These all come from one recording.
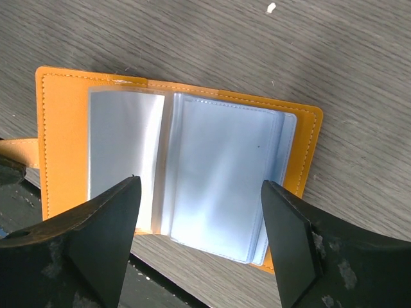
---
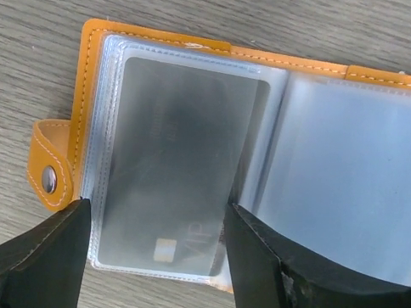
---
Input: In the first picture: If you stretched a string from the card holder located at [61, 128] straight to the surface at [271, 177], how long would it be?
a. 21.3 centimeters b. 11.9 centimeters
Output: b. 11.9 centimeters
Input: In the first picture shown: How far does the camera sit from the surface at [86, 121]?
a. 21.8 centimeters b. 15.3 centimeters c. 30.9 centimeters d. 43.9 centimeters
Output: b. 15.3 centimeters
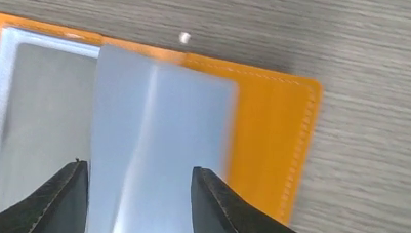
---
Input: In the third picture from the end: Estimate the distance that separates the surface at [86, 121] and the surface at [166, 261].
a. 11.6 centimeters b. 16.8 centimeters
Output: a. 11.6 centimeters
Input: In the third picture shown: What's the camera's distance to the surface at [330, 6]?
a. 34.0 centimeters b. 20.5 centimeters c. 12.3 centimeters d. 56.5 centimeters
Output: b. 20.5 centimeters
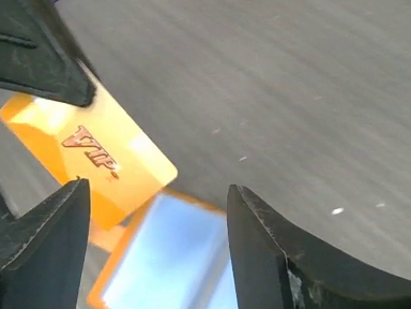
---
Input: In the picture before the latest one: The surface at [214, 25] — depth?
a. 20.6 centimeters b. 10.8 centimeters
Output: a. 20.6 centimeters
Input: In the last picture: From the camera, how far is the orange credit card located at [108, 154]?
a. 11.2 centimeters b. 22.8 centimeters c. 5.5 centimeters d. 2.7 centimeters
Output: b. 22.8 centimeters
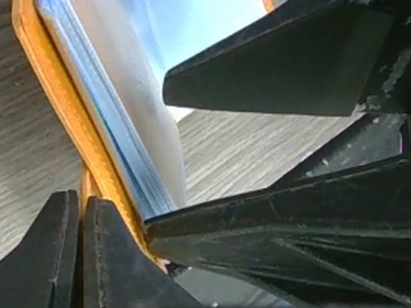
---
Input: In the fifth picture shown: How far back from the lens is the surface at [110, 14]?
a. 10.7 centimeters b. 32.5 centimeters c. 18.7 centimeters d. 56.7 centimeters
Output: c. 18.7 centimeters
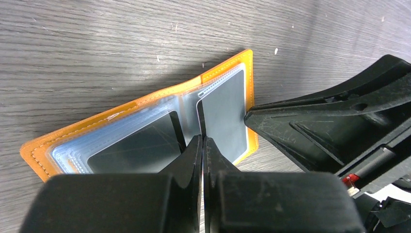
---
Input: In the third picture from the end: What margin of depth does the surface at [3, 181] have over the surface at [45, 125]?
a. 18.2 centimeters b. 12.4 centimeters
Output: a. 18.2 centimeters
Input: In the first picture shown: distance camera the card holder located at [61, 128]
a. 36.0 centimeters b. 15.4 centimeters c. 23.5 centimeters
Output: b. 15.4 centimeters
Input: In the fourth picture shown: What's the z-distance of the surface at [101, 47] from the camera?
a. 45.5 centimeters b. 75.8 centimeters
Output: a. 45.5 centimeters
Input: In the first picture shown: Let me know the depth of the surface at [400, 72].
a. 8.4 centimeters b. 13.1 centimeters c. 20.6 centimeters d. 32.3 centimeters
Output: b. 13.1 centimeters
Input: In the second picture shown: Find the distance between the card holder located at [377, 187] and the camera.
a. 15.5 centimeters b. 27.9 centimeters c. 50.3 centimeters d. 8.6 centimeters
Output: a. 15.5 centimeters
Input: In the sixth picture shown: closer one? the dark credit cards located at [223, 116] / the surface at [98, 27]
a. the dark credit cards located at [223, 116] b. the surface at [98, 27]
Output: b. the surface at [98, 27]
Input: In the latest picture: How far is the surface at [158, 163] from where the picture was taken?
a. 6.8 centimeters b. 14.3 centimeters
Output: b. 14.3 centimeters
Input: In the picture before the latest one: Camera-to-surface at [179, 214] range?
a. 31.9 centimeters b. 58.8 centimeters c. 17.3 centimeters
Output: c. 17.3 centimeters
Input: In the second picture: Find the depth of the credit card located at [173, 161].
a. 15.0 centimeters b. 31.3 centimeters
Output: a. 15.0 centimeters
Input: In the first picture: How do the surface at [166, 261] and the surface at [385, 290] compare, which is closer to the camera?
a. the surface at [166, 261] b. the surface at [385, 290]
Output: b. the surface at [385, 290]
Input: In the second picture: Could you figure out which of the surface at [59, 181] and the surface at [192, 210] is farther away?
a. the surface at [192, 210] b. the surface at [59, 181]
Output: a. the surface at [192, 210]
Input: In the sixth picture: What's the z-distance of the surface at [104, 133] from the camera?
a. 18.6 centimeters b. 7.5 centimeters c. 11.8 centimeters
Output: c. 11.8 centimeters
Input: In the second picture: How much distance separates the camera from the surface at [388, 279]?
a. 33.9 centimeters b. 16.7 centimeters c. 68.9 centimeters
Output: b. 16.7 centimeters
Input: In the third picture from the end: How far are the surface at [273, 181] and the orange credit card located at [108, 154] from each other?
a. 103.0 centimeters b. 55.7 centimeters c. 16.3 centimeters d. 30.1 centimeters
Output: c. 16.3 centimeters
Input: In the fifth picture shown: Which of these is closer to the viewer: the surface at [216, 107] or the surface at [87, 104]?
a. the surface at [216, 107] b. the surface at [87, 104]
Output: b. the surface at [87, 104]
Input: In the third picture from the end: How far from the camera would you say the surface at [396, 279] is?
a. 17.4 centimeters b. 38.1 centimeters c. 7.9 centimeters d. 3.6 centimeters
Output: c. 7.9 centimeters
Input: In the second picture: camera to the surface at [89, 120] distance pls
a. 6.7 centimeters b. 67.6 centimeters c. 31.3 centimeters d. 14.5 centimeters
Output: d. 14.5 centimeters
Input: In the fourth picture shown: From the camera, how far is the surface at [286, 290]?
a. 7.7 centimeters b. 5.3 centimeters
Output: a. 7.7 centimeters
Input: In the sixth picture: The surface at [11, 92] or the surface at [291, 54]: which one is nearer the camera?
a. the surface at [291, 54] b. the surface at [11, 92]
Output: b. the surface at [11, 92]
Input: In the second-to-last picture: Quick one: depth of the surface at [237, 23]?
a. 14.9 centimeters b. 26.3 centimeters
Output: b. 26.3 centimeters
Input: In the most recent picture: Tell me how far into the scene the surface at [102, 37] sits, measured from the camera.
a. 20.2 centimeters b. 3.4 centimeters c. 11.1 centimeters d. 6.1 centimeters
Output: c. 11.1 centimeters
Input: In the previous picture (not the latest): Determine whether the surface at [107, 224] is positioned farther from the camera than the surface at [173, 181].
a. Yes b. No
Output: b. No
